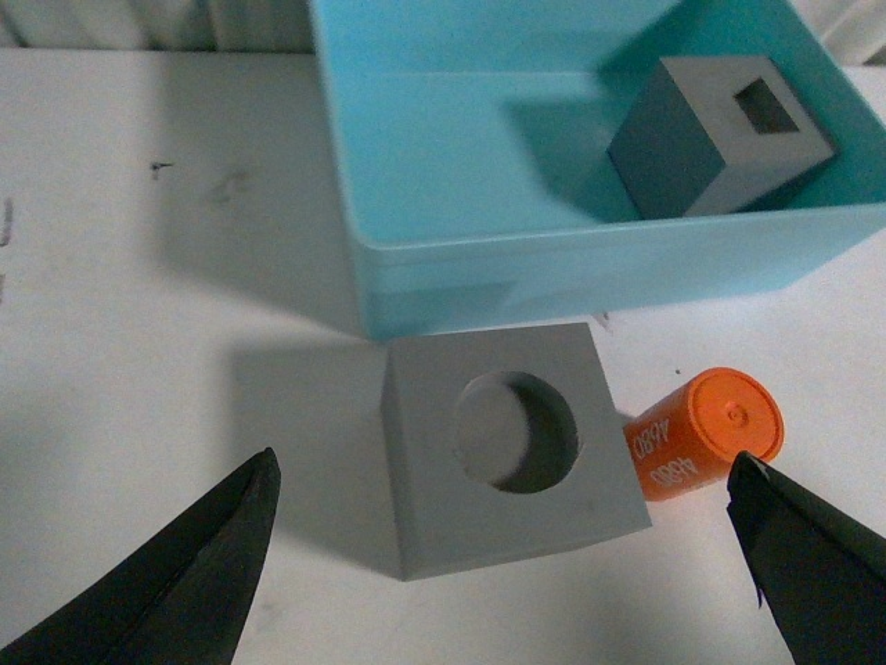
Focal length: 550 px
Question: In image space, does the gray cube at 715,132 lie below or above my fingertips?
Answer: above

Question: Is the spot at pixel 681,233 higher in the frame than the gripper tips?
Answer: yes

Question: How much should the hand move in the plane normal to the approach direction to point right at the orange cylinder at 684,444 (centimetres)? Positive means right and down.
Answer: (9.5, 8.7)

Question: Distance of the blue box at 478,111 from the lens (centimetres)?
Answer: 40.8

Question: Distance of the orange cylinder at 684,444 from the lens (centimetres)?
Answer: 23.6

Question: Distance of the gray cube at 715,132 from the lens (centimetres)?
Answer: 31.4

